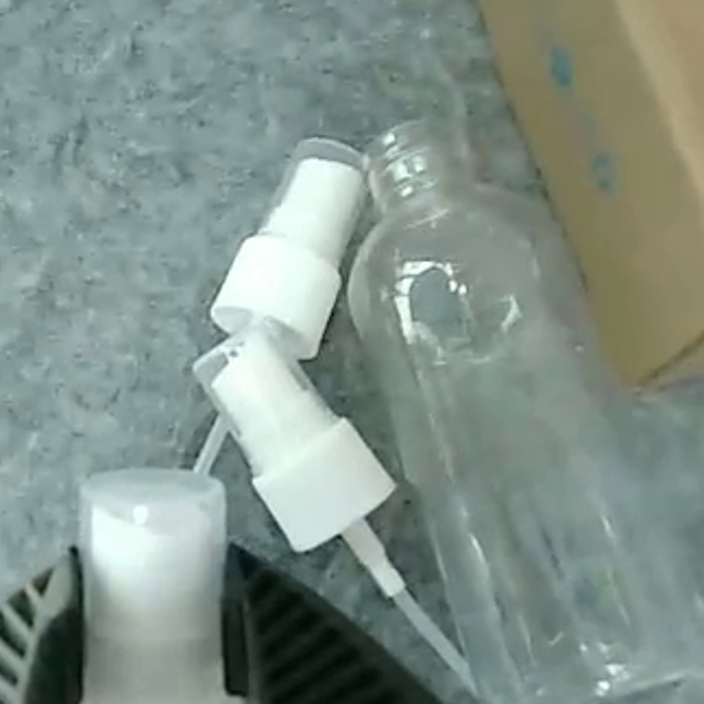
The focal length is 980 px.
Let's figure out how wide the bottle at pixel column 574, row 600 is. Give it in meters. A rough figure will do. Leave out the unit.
0.05
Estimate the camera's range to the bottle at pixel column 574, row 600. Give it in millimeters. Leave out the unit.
195
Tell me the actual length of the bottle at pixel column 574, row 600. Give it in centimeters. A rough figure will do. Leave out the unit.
13
